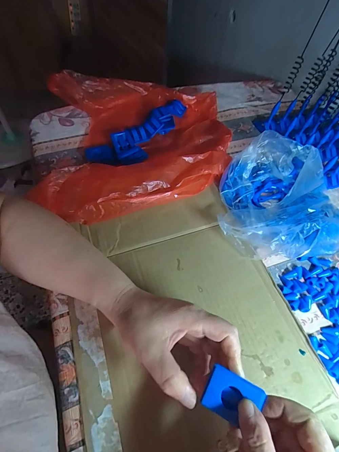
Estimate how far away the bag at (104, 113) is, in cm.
44.4
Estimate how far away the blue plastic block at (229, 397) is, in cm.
21.0
